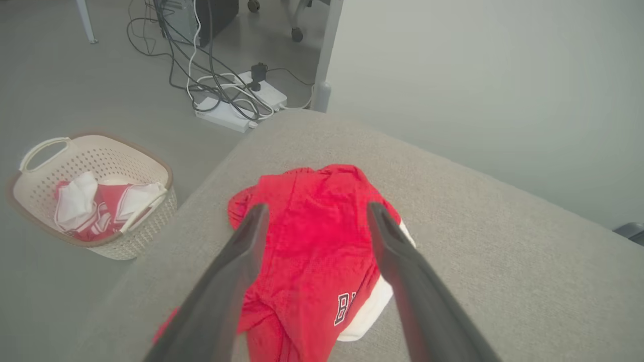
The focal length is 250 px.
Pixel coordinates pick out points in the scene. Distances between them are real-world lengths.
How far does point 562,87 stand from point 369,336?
646 millimetres

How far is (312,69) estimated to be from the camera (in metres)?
1.296

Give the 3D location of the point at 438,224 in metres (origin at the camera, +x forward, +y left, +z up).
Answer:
(0.310, -0.147, -0.038)

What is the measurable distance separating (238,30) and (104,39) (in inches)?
26.56

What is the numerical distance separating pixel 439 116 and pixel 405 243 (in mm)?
674

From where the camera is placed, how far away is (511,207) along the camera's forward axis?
36.4cm

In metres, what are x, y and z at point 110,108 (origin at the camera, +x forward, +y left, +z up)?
(0.882, 0.778, 0.318)

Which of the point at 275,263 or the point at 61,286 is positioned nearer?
the point at 275,263

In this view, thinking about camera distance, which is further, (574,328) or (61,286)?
(61,286)

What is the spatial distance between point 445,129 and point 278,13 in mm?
1620

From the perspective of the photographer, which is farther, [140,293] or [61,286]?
[61,286]

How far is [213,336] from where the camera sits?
5.6 cm

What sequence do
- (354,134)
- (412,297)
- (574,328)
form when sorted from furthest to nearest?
(354,134)
(574,328)
(412,297)

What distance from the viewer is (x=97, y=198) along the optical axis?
592 mm

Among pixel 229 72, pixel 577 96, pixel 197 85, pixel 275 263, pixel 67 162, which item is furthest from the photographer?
pixel 229 72

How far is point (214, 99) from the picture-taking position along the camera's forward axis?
37.67 inches

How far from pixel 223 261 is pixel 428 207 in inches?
11.96

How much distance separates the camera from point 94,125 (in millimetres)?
822

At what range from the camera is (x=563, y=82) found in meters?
0.488

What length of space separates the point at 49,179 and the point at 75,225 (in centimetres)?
13.4

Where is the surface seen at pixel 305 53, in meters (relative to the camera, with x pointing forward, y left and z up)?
(1.405, 0.094, 0.808)

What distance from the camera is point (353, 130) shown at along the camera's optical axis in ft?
1.396

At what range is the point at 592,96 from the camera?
481mm
